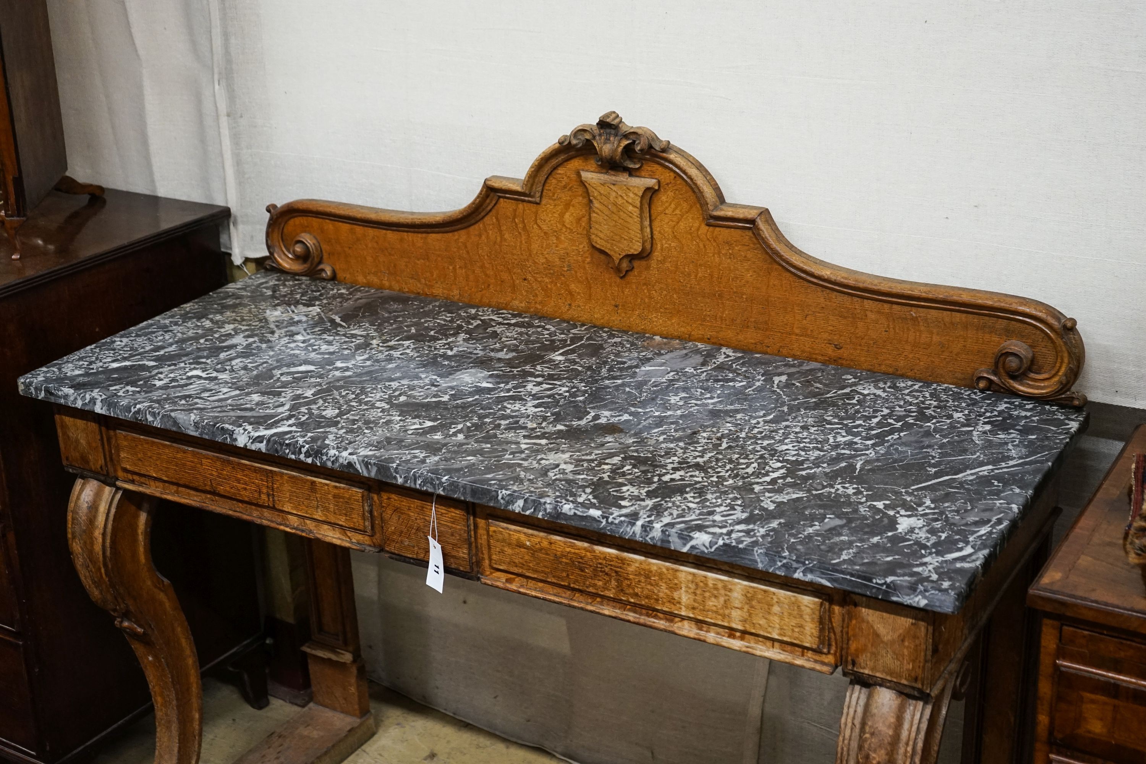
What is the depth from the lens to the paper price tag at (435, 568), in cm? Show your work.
Edges: (437, 539), (433, 589)
Physical size across the view ≈ 6.7 cm
Size in the image = √((437 - 433)² + (589 - 539)²) = 50 px
Focal length ≈ 1180 px
Depth = focal length · physical size / size in the image = 1180 · 6.7 / 50 = 158.1 cm
